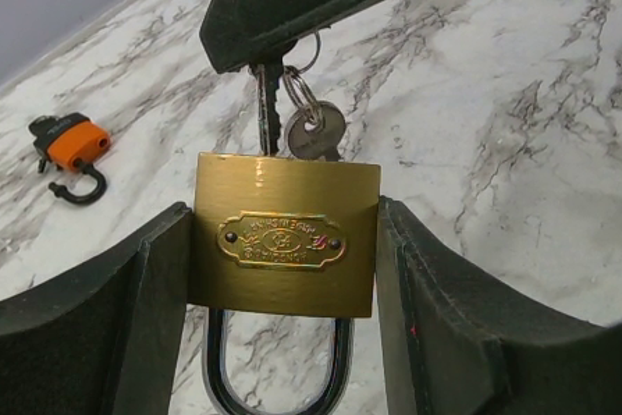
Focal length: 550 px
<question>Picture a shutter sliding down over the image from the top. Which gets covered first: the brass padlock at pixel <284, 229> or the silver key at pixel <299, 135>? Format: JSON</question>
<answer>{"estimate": "the silver key"}</answer>
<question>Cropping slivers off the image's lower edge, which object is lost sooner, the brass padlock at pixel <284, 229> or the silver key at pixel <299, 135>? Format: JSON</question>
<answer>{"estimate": "the brass padlock"}</answer>
